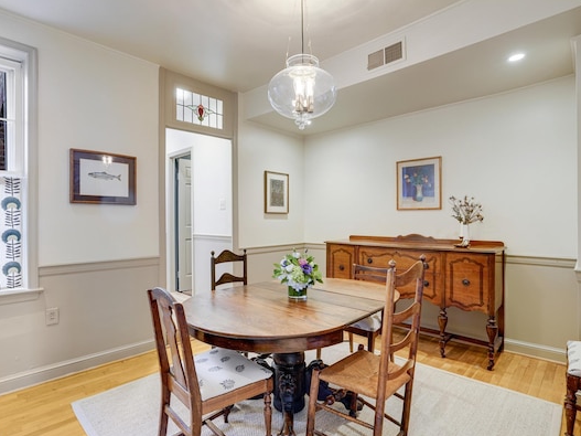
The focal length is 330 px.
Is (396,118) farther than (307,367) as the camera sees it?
Yes

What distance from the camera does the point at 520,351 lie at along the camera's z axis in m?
3.24

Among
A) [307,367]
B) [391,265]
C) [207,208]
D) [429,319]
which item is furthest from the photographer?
[207,208]

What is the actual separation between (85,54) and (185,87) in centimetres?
97

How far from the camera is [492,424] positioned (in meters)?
2.12

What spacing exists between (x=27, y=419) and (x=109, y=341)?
898 millimetres

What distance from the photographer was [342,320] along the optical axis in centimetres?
170

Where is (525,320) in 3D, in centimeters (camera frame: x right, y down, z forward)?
(219, 96, 323)

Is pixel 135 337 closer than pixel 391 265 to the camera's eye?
No

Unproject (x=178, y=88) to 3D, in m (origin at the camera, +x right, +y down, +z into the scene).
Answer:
(-1.19, -1.36, 3.40)

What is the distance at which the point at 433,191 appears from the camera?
3.73 metres

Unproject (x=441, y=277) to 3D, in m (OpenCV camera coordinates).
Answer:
(1.40, 0.55, 3.16)

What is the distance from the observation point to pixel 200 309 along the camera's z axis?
6.10 ft

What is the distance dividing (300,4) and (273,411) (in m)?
2.76

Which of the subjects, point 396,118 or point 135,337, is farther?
point 396,118

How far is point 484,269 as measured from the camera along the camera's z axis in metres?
2.94

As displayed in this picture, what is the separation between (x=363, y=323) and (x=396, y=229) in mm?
1891

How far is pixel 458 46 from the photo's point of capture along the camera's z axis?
8.00 feet

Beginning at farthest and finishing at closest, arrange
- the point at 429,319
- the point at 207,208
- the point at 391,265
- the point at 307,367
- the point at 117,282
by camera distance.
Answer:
1. the point at 207,208
2. the point at 429,319
3. the point at 117,282
4. the point at 307,367
5. the point at 391,265

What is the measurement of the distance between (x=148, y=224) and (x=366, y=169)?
8.83 ft

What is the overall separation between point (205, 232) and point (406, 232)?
2567 millimetres

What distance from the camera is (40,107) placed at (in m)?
2.49

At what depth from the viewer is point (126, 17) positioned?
239 centimetres
